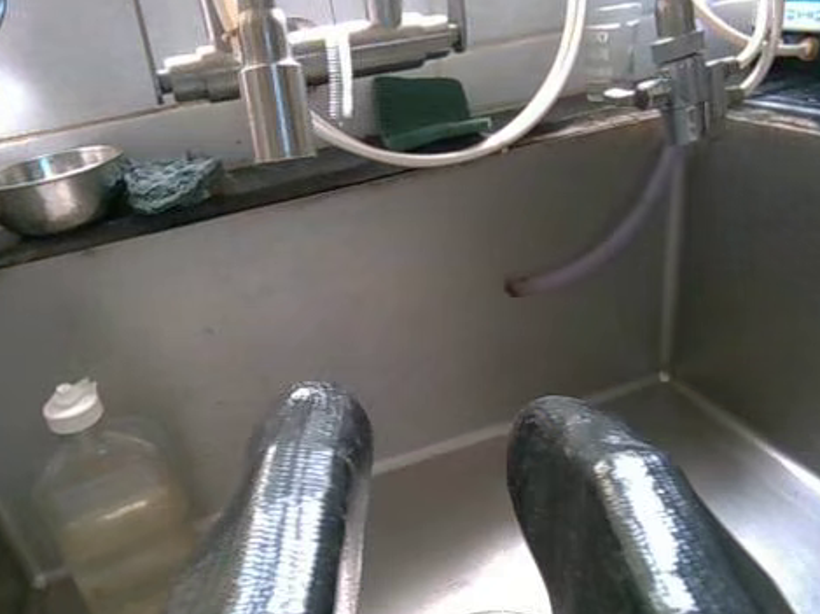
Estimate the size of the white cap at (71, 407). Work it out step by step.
True size ≈ 2.9 cm
Opposite edges: (45, 415), (100, 400)
Apparent size = √((100 - 45)² + (415 - 400)²) = 57 px
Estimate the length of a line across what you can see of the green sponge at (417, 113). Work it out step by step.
True size ≈ 6.4 cm
Opposite edges: (376, 113), (469, 113)
Apparent size = 469 - 376 = 93 px
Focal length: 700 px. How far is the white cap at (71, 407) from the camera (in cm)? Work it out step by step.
Depth = focal length · true size / apparent size = 700 · 2.9 / 57 = 35.6 cm
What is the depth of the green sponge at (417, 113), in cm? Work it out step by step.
Depth = focal length · true size / apparent size = 700 · 6.4 / 93 = 48.2 cm
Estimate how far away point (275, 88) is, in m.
0.243
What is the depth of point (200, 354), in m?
0.457
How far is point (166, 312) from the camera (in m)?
0.436
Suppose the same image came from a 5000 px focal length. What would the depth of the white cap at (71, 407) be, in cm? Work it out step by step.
Depth = focal length · true size / apparent size = 5000 · 2.9 / 57 = 254.4 cm
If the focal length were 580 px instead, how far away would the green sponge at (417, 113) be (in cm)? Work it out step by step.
Depth = focal length · true size / apparent size = 580 · 6.4 / 93 = 39.9 cm
